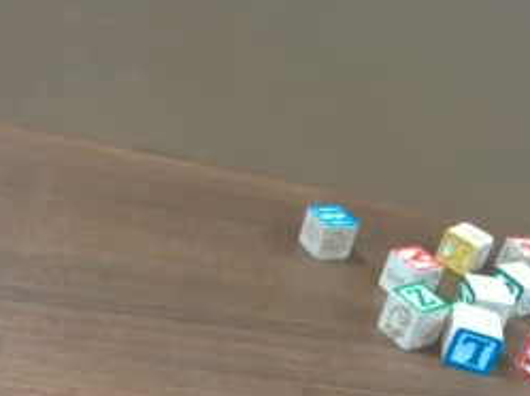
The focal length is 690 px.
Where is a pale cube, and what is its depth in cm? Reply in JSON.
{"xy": [330, 228], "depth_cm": 49.9}
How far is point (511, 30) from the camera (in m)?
0.57
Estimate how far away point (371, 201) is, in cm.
63.0
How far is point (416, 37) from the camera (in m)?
0.57
